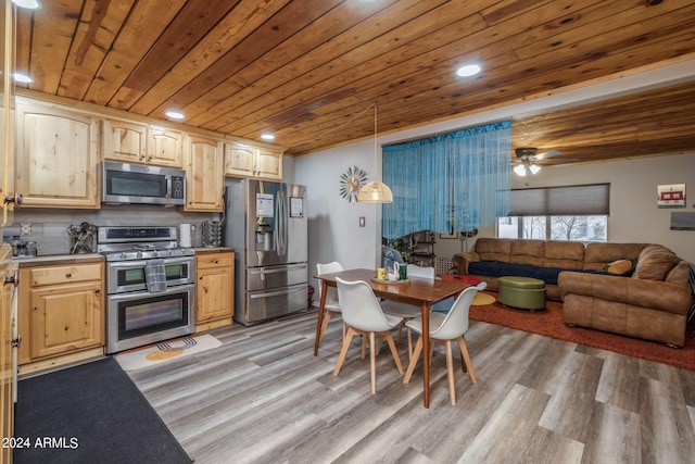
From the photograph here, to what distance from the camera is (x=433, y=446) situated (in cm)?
183

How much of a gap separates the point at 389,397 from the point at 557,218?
240 inches

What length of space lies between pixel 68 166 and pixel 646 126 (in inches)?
251

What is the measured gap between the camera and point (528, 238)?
6984mm

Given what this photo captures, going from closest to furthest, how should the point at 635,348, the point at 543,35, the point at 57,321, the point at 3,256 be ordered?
the point at 3,256
the point at 543,35
the point at 57,321
the point at 635,348

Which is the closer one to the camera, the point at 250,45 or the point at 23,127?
the point at 250,45

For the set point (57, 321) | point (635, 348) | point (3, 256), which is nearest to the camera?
point (3, 256)

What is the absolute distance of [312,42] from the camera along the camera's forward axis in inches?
81.6

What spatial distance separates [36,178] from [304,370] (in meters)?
2.93

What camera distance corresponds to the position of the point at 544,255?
20.0 feet

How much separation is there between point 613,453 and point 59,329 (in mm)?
4115

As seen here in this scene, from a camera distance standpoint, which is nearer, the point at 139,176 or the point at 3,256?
the point at 3,256

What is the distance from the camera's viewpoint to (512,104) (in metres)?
3.08

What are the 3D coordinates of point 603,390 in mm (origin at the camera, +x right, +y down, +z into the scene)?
(1954, 1212, 2447)

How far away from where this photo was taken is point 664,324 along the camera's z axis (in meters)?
3.29

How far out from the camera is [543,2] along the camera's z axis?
1691 mm

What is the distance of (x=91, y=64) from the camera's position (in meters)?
2.36

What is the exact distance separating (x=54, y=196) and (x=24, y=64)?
1.15m

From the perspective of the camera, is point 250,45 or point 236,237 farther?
point 236,237

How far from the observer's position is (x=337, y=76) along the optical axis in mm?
2551

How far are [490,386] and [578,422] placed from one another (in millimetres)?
578

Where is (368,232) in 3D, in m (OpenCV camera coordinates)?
(0.28, 0.00, 4.29)

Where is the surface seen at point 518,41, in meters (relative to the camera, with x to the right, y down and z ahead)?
(1.09, -1.22, 2.05)
